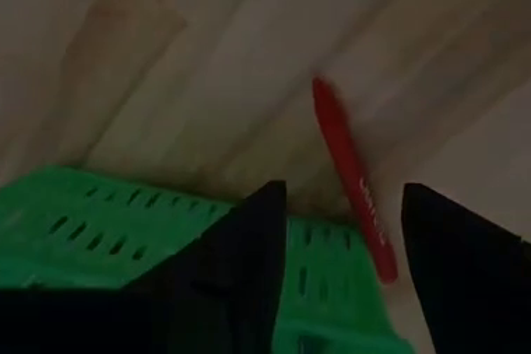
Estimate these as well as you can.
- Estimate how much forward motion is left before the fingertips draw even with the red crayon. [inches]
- 1.8 inches
